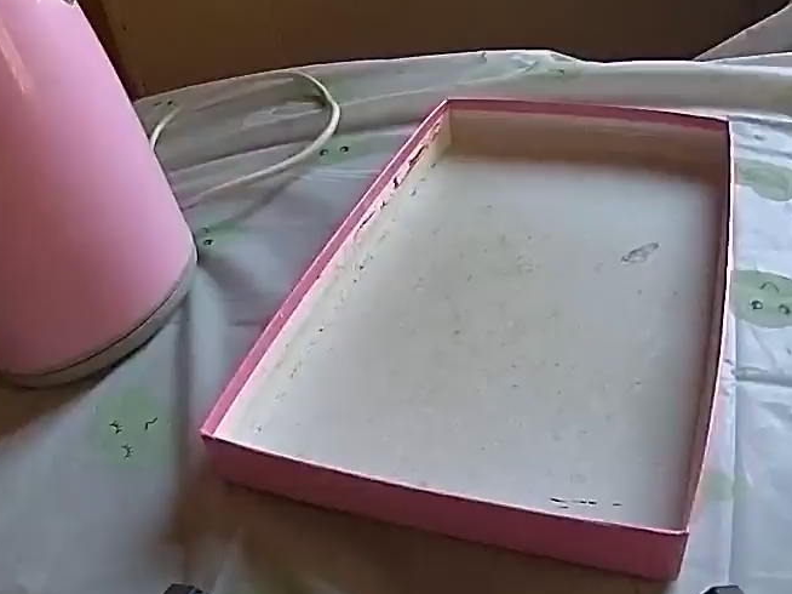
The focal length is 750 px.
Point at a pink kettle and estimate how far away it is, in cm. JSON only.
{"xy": [27, 180], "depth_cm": 30.1}
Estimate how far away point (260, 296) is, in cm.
39.4
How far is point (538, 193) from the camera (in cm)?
42.3
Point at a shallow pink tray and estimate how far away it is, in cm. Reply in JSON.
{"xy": [491, 360], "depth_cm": 33.2}
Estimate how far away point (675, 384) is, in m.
0.31
